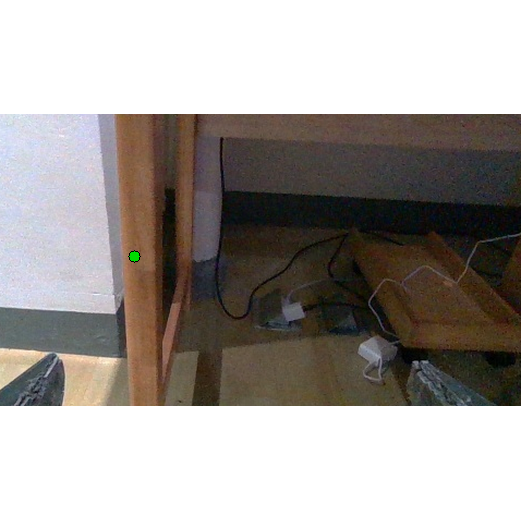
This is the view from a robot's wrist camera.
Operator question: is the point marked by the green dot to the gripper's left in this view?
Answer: Yes.
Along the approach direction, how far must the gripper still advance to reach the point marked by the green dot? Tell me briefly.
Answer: 31.5 cm ahead.
